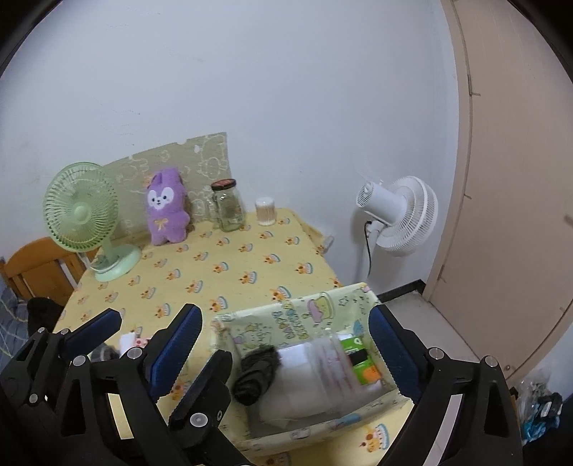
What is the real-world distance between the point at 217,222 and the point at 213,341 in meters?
0.539

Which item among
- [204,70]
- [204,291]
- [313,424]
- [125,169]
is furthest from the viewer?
[125,169]

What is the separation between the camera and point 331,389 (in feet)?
0.658

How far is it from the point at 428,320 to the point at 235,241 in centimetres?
121.7

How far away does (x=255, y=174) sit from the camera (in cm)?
69.7

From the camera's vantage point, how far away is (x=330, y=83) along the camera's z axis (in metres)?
0.608

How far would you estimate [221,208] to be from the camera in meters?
0.602

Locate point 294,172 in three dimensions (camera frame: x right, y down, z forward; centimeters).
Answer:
(2.8, -20.4, 72.7)

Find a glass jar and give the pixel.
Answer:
[228,206]

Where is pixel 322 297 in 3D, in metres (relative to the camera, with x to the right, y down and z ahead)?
(0.043, 0.077, 0.256)

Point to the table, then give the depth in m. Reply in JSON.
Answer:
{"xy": [228, 266], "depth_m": 0.487}

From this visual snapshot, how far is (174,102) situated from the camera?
1.705 ft

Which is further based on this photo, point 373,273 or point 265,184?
point 373,273

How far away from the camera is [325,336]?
0.870ft

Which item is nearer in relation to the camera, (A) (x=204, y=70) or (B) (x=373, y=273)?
(A) (x=204, y=70)

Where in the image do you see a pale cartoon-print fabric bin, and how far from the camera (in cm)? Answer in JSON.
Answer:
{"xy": [297, 319], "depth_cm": 25.9}

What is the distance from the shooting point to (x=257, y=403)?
0.626 ft

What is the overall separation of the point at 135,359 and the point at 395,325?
0.111 meters

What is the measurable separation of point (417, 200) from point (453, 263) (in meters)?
0.665

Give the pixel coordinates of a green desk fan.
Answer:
(83, 215)

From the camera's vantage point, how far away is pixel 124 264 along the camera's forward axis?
0.491 metres
